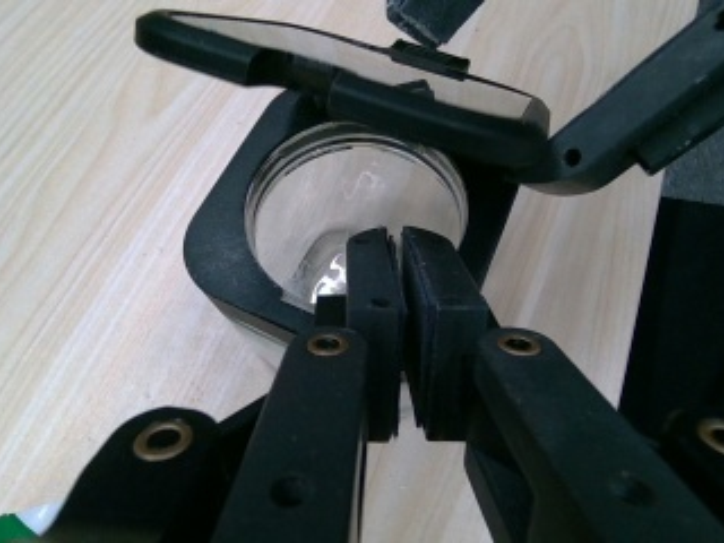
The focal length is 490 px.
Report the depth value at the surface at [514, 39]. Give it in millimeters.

Looks like 263 mm.

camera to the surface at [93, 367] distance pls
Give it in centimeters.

I'd say 19.3 cm.

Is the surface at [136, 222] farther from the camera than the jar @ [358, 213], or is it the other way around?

The surface at [136, 222], by depth.

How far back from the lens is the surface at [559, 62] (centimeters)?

Looks like 25.5 cm.

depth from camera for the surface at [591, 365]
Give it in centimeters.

Around 18.7 cm.

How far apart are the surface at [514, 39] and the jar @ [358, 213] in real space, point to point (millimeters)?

It comes to 198 mm.

